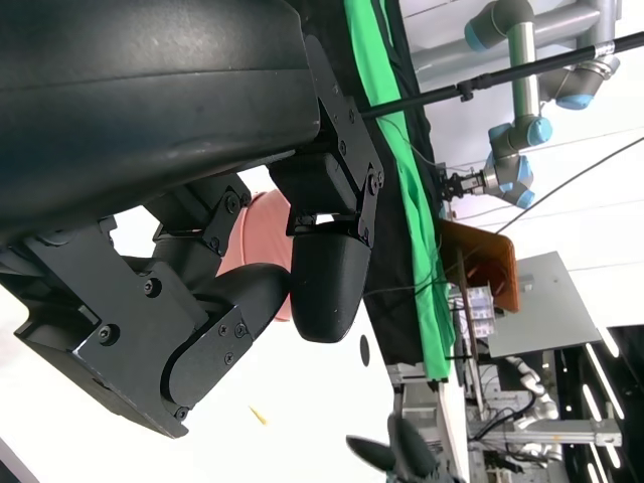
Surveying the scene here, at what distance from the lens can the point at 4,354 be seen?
188mm

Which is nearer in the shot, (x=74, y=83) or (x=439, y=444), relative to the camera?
(x=74, y=83)

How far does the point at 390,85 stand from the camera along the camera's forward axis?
3.086 feet

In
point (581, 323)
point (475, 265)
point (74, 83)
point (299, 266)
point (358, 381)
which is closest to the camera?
point (74, 83)

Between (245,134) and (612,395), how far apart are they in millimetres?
4244

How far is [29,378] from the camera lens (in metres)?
0.196

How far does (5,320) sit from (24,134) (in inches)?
7.48

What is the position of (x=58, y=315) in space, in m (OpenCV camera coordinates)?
(-0.051, 0.014, 0.075)

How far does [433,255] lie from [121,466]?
98.4 centimetres

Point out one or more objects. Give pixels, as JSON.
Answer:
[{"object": "bowl", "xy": [264, 252]}]

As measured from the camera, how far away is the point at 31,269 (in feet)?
0.216

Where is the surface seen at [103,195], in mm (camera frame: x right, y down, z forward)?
(-35, -7, 62)

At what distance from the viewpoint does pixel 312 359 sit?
51.6 centimetres

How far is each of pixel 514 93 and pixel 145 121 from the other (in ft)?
5.100

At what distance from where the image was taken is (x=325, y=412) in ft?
1.716

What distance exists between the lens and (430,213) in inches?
45.80

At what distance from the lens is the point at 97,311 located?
7.3 centimetres

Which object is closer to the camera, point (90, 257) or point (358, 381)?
point (90, 257)
